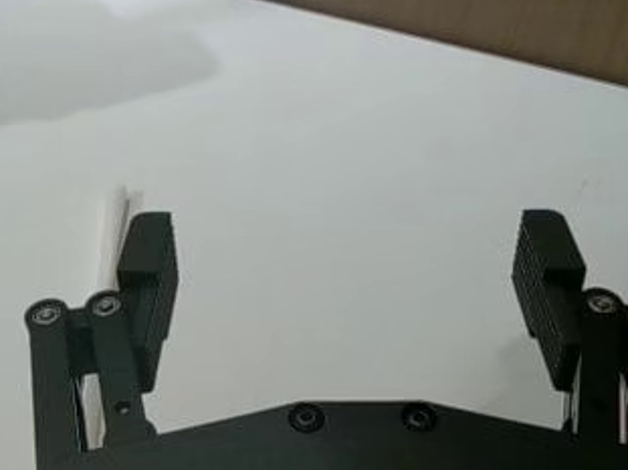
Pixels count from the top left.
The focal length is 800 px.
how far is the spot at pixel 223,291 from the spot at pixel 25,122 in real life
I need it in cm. Approximately 14.2 cm.
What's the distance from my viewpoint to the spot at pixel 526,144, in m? That's 0.397 m.
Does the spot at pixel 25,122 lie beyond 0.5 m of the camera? No.
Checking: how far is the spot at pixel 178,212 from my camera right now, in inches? 13.5 in from the camera.
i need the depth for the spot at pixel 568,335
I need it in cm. 15.5 cm.
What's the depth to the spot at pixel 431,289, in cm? Looks like 32.6 cm.
